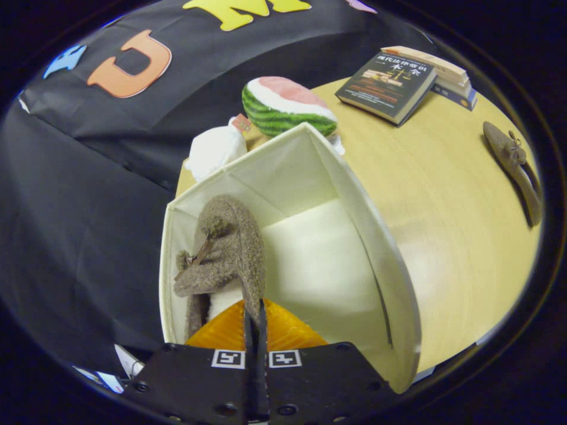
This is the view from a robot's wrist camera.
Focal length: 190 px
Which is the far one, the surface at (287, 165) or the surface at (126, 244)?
surface at (126, 244)
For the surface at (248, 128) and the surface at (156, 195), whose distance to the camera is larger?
surface at (156, 195)
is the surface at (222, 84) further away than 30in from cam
No.
